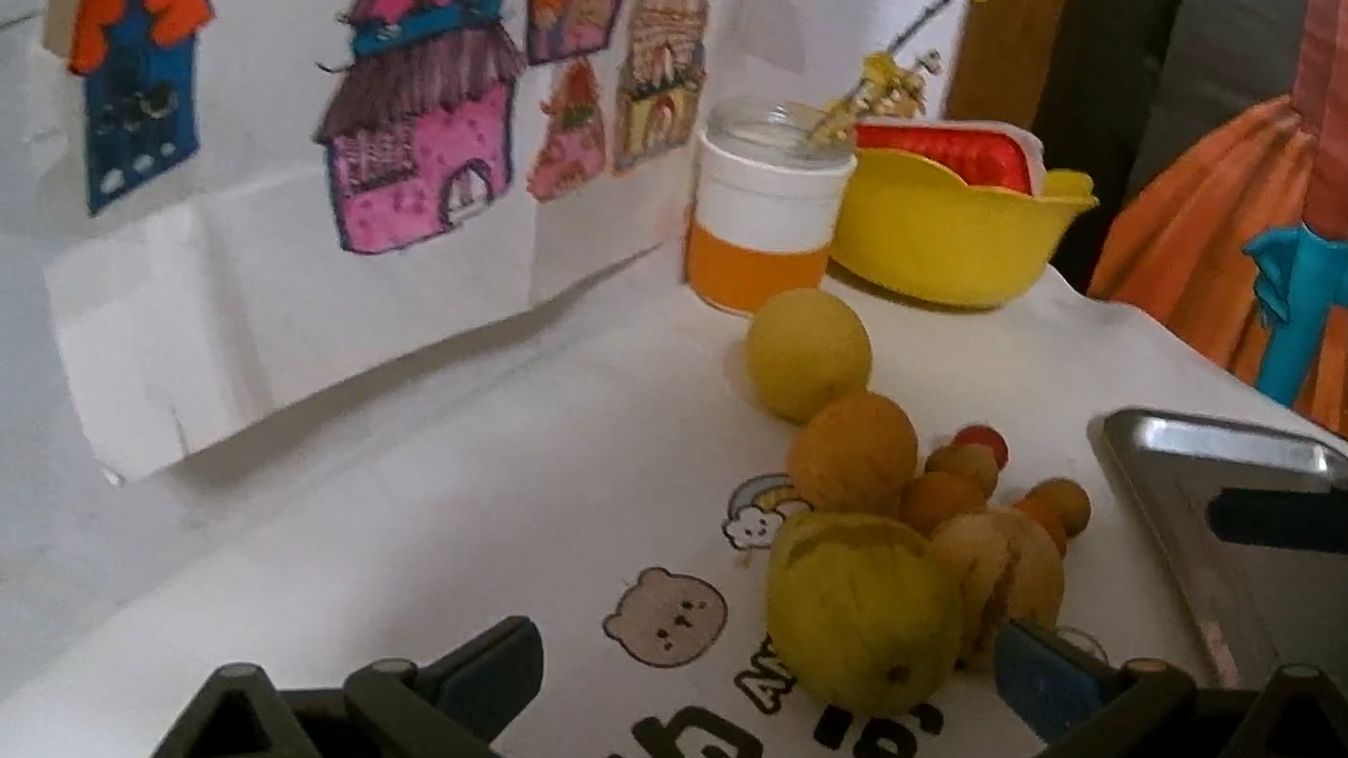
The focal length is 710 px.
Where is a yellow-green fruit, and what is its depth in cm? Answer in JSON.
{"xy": [863, 612], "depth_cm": 16.4}
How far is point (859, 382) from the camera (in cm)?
29.0
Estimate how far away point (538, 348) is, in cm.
30.3
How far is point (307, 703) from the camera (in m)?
0.080
